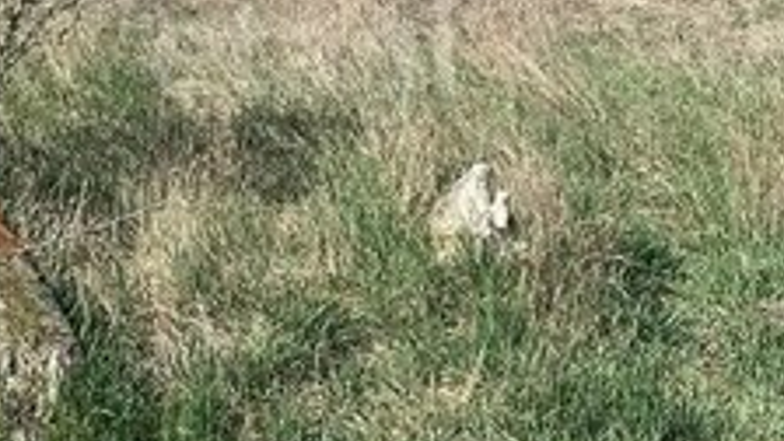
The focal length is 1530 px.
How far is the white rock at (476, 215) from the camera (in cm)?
457.4
